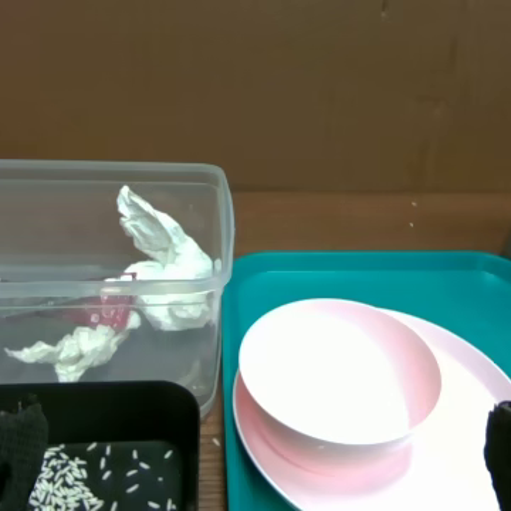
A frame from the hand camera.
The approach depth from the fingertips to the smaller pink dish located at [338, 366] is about 18 cm.
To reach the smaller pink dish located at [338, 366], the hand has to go right.
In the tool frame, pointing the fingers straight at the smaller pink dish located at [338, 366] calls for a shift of 5 cm to the right and 13 cm down.
